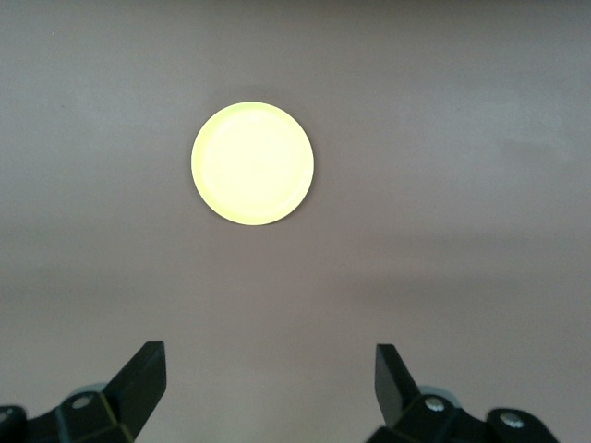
Exercise: find the lateral displacement from the fingertips to the yellow plate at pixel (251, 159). Reply in plain English.
Answer:
Measured left/right from the fingertips, the yellow plate sits 0.057 m to the left.
How much does the wrist need to advance for the fingertips to be even with the yellow plate? Reply in plain English.
Answer:
Along where the gripper points, the separation between its tips and the yellow plate is 0.407 m.
